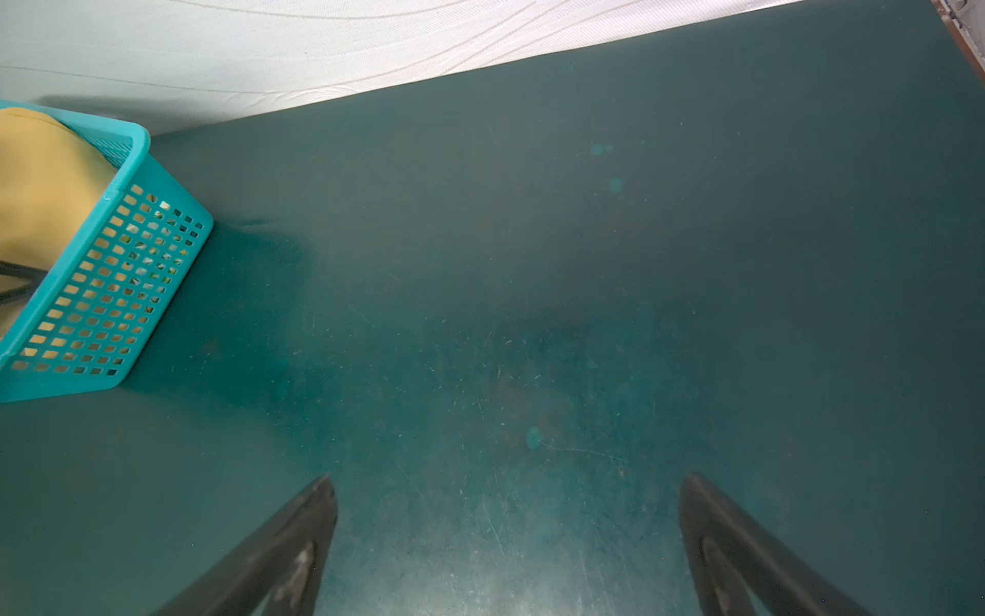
The approach depth from the fingertips to the teal basket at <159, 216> is about 0.288 meters.
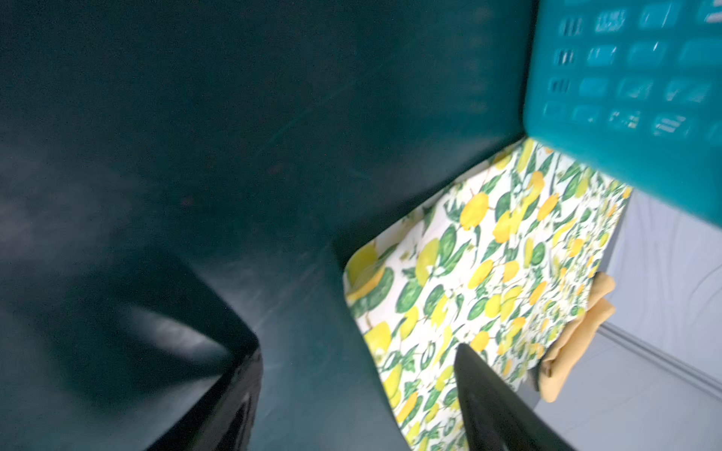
The approach depth from the fingertips to the teal plastic basket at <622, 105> is about 0.046 meters.
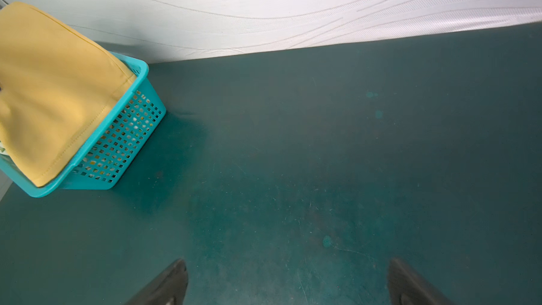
The approach depth from the fingertips to the cloth at <63, 82> is about 0.277 meters.
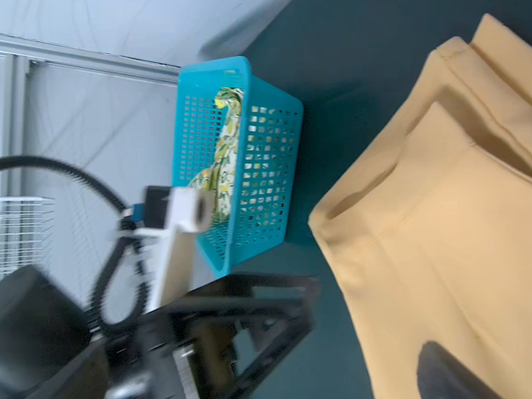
The approach depth from the fingertips to the cloth at <504, 228> is about 0.112 meters.
